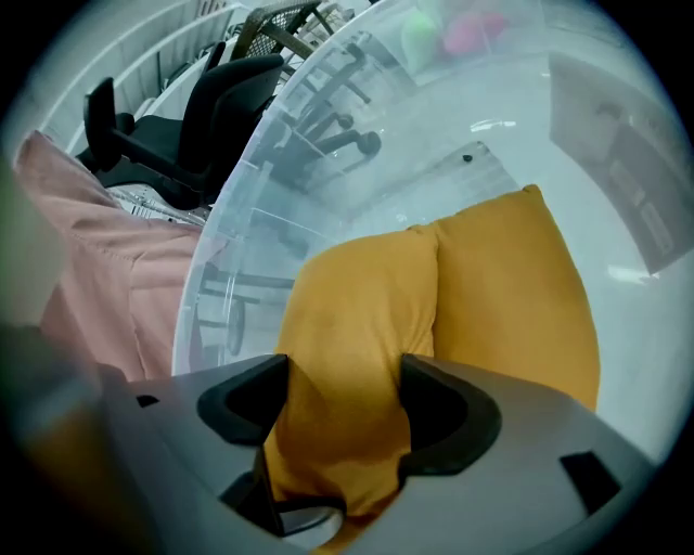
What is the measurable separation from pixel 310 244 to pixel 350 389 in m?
0.297

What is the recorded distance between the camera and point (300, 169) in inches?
11.30

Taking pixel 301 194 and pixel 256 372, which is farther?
pixel 301 194

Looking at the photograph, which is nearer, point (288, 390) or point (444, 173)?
point (288, 390)

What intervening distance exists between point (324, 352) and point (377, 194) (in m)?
0.369

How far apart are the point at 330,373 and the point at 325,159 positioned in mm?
343

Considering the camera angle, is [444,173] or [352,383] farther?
[444,173]

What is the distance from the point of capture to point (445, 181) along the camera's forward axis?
26.0cm

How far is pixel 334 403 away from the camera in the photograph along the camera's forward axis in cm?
7.2

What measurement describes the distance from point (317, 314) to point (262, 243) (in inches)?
8.50

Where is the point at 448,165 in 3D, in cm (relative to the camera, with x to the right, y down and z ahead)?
(20.5, -21.5, 25.5)

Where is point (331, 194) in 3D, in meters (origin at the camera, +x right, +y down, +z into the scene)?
(-0.030, -0.182, 0.353)

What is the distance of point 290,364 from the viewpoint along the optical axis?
85mm

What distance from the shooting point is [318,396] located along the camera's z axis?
0.074 meters

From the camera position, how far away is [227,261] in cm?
20.3

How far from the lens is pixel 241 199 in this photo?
233mm

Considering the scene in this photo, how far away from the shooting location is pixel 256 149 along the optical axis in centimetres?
23.1
